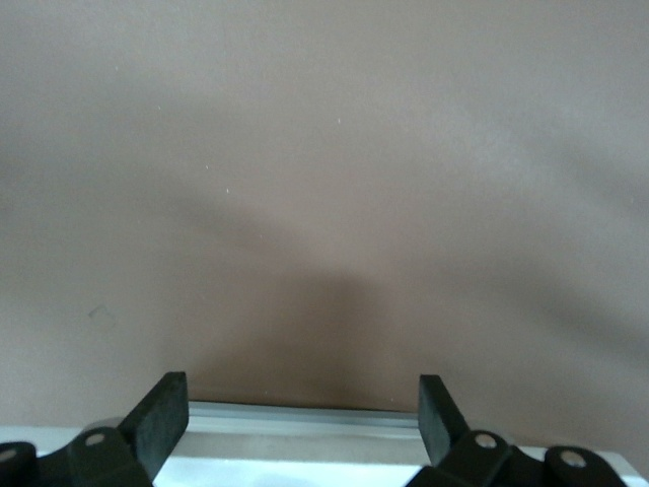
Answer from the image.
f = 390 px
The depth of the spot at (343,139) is 321 mm.
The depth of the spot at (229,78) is 310 mm.
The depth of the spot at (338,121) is 317 mm.
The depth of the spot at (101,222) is 344 mm.
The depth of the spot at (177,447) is 317 mm.
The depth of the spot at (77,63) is 309 mm.
